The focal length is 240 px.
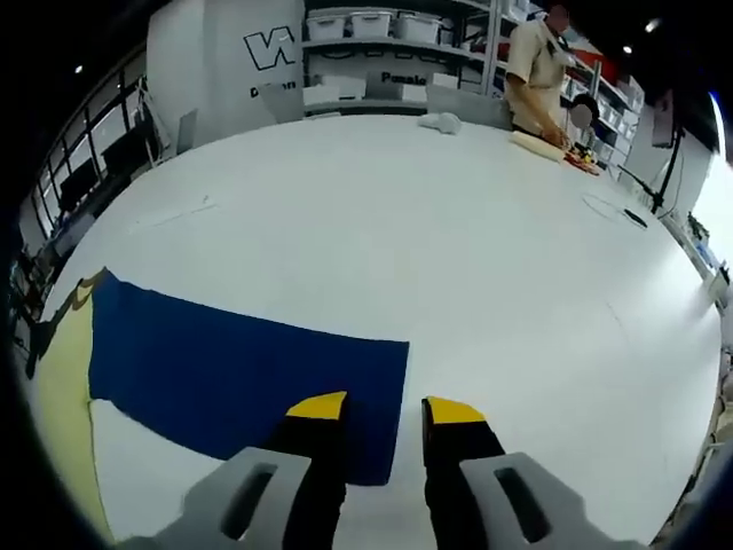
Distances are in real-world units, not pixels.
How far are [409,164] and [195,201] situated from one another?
35.3 cm

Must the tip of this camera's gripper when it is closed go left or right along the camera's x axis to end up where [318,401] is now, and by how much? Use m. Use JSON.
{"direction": "left", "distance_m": 0.037}

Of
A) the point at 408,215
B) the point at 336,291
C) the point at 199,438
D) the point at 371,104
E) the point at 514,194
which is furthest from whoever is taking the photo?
the point at 371,104

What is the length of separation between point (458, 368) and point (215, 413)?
0.154 m

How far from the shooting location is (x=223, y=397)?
0.116 meters

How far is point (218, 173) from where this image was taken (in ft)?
1.174

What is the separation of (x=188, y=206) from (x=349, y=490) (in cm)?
41.2

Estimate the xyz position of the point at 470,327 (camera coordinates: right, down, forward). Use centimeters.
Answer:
(6.2, 2.8, 15.6)

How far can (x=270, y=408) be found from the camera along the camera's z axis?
11.5 centimetres

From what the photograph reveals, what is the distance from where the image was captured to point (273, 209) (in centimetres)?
25.2

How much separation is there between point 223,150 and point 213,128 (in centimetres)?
204.2

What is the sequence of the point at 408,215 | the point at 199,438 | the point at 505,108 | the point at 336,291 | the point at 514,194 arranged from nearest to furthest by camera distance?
the point at 199,438
the point at 336,291
the point at 408,215
the point at 514,194
the point at 505,108

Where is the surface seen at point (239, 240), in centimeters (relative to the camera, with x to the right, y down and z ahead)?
(-14.4, -4.8, 21.5)

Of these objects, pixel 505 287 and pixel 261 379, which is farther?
pixel 505 287

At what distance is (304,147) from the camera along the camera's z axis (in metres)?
0.419

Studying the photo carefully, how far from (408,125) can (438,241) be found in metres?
0.547

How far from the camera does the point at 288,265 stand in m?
0.191

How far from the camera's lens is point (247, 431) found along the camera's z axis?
0.103m

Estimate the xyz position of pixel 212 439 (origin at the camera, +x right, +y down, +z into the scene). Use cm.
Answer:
(-10.0, 9.1, 9.6)

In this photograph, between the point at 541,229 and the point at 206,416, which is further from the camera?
the point at 541,229

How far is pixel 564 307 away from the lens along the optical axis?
0.550ft

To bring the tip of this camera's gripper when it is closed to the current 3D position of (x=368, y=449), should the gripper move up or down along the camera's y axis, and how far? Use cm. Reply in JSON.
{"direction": "down", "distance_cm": 2.9}

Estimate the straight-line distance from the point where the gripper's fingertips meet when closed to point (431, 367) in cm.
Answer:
2.3

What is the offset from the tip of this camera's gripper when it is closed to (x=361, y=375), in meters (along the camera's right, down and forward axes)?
(-0.022, -0.005, 0.005)

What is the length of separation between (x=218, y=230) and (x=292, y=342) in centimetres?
18.4

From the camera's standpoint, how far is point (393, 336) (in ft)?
0.497

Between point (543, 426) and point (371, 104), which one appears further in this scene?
point (371, 104)
